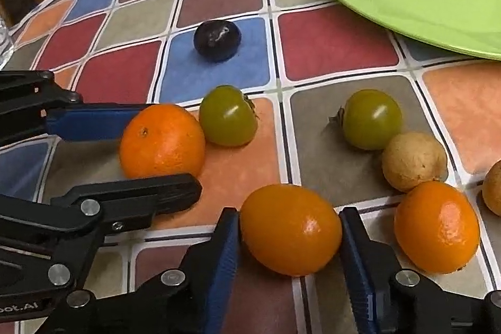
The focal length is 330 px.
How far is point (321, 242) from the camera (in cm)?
10.0
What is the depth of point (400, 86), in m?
0.168
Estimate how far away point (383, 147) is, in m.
0.135
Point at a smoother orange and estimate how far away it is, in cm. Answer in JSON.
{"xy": [291, 230], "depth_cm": 10.0}
